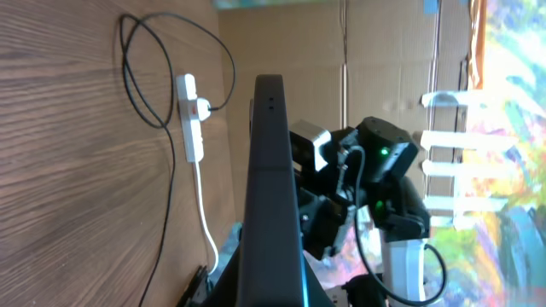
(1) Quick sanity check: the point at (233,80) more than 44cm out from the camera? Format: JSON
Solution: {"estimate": true}
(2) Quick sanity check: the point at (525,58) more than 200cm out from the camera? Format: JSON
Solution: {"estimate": false}
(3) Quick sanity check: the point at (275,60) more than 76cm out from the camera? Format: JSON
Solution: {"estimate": true}
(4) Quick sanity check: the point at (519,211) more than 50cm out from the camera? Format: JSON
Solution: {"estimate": true}
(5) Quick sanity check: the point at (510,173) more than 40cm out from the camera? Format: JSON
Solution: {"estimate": true}
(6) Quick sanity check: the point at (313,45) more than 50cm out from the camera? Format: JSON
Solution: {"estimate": true}
